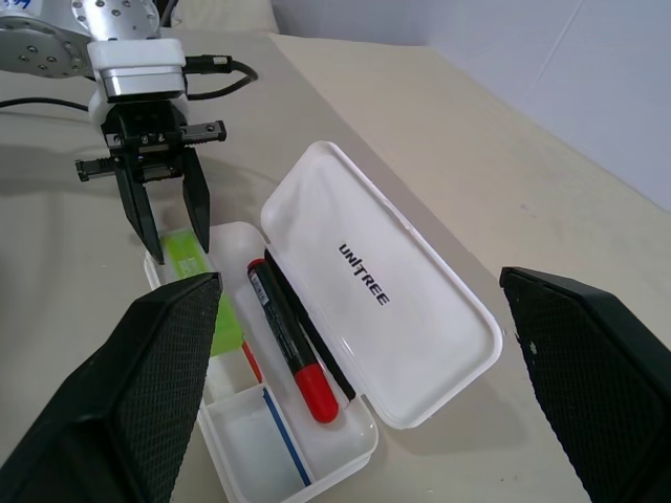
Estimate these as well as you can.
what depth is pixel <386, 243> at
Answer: 24.8 cm
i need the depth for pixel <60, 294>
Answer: 26.5 cm
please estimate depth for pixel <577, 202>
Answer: 49.4 cm
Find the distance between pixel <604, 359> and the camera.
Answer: 6.6 cm
